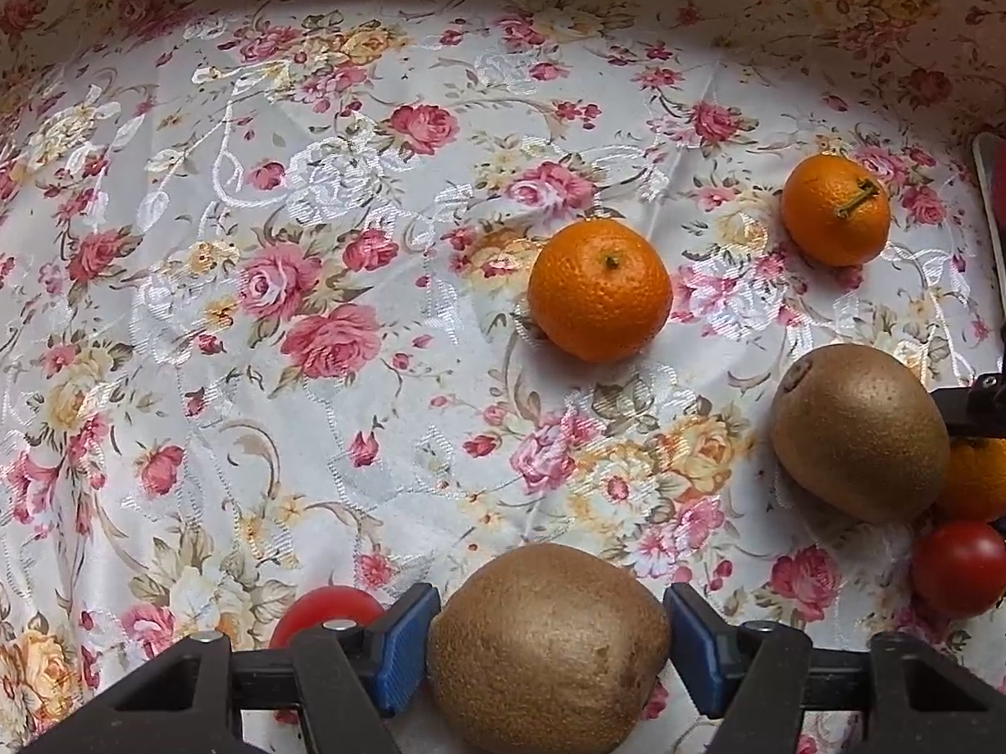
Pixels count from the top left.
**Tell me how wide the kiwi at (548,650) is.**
I'd estimate 4.8 centimeters.

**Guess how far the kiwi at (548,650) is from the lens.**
About 11.6 centimeters.

